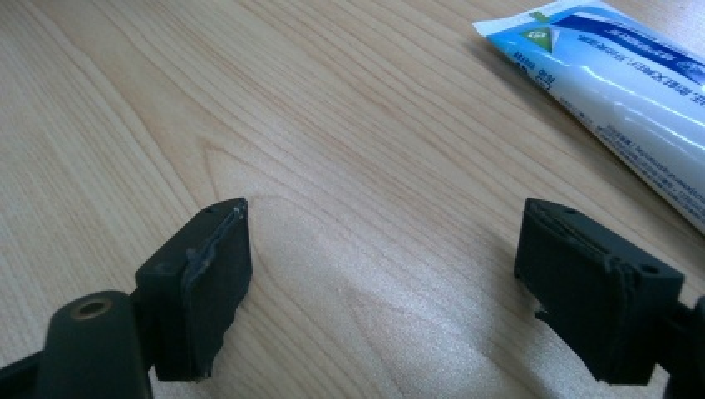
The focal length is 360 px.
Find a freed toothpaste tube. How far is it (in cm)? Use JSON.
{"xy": [621, 75], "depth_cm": 11.3}
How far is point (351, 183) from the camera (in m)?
0.118
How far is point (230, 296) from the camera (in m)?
0.076
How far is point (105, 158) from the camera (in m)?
0.124
